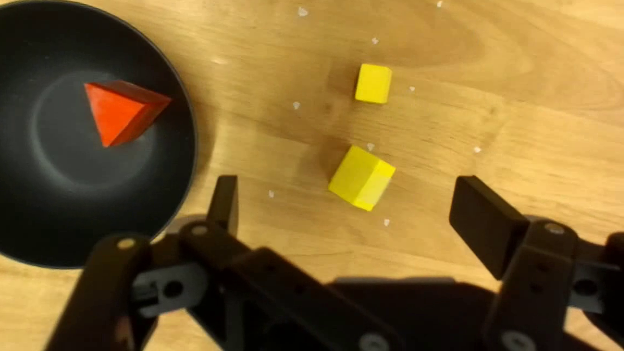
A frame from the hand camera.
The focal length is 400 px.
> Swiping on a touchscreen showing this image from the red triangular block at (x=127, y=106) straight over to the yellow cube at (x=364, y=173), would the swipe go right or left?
right
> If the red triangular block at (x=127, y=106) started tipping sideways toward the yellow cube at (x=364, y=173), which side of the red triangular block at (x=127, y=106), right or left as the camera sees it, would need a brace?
right
